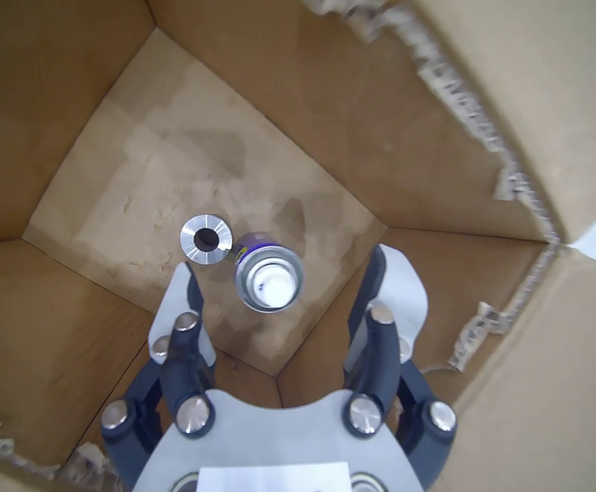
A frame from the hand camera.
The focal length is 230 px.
[request] Which is farther from the spot the photo was taken from, pixel 179,156 or the torn paper strip at 472,115?
[reply] Farther: pixel 179,156
[request] the silver metal cylinder at 206,239 or pixel 322,55 nearer to camera
[reply] Pretty sure it's pixel 322,55.
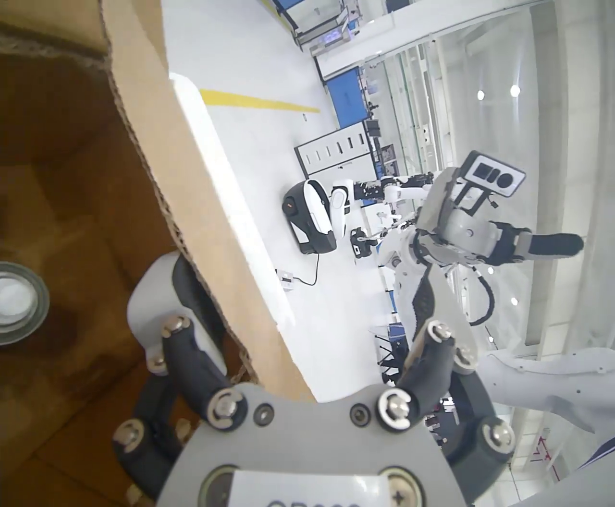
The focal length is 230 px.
[request] Which is farther from the spot the photo was taken from, pixel 429,21 or pixel 349,129?
[reply] Farther: pixel 429,21
[request] pixel 276,156 or pixel 378,99 nearer to camera
[reply] Pretty sure it's pixel 276,156.
